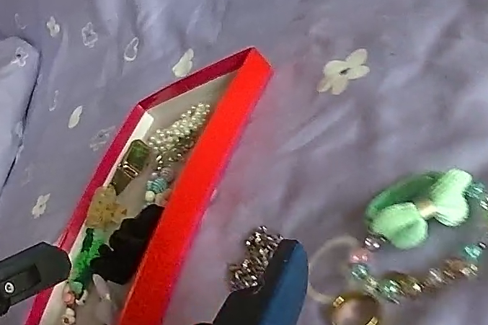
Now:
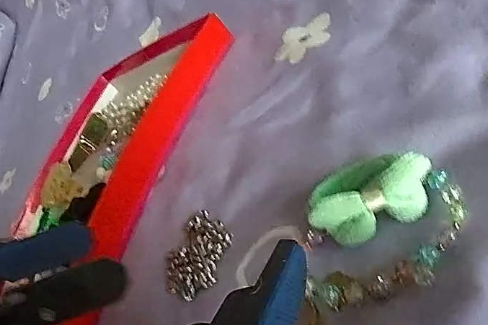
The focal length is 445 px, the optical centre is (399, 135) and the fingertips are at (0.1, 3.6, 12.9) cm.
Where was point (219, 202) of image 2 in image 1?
[277, 218]
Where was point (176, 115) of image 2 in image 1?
[226, 143]
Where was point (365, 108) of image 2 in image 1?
[407, 133]
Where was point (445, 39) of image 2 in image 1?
[474, 72]
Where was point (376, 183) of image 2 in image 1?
[425, 195]
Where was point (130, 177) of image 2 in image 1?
[184, 200]
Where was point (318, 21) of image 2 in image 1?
[356, 56]
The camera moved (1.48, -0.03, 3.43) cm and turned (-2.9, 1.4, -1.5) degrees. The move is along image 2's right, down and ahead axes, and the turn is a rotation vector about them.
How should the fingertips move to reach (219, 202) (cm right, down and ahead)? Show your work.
Match in image 1: (277, 218)
Lens distortion: too large to triangulate
Estimated depth ≈ 21.6 cm
Right of the camera ≈ -9.3 cm
Down from the camera ≈ 3.5 cm
From the fingertips = (right, down, depth) − fingertips = (-9.3, 3.5, 21.6) − (0.1, 3.6, 12.9) = (-9.4, -0.1, 8.7) cm
Between the fingers? no
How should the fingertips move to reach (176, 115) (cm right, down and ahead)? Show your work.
Match in image 1: (226, 143)
Lens distortion: too large to triangulate
Estimated depth ≈ 27.2 cm
Right of the camera ≈ -14.9 cm
Down from the camera ≈ -1.3 cm
From the fingertips = (right, down, depth) − fingertips = (-14.9, -1.3, 27.2) − (0.1, 3.6, 12.9) = (-15.0, -4.9, 14.3) cm
Between the fingers? no
